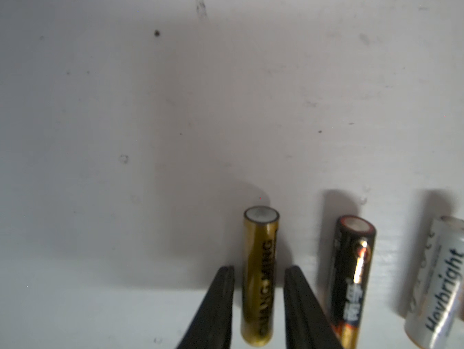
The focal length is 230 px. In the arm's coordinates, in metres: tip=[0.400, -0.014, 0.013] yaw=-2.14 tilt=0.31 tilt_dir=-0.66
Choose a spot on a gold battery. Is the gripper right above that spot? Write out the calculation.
Gold battery: pixel (261, 245)
Where the gripper would land: (261, 275)
Offset right in the image ≈ 0.000 m
Offset up in the image ≈ 0.019 m
Image right, in the arm's axes = (cos(yaw), sin(yaw)) = (cos(-2.14), sin(-2.14)) = (-0.539, -0.842)
Image up, in the arm's axes = (-sin(yaw), cos(yaw)) = (0.842, -0.539)
Move = offset right × image right + offset up × image up = 0.000 × (-0.539, -0.842) + 0.019 × (0.842, -0.539) = (0.016, -0.010) m
New position = tip + move = (0.400, -0.014) + (0.016, -0.010) = (0.416, -0.024) m
Distance to move = √(0.016² + (-0.010)²) = 0.019 m
Lined up (within 0.02 m)? 0.019 < 0.02, so yes
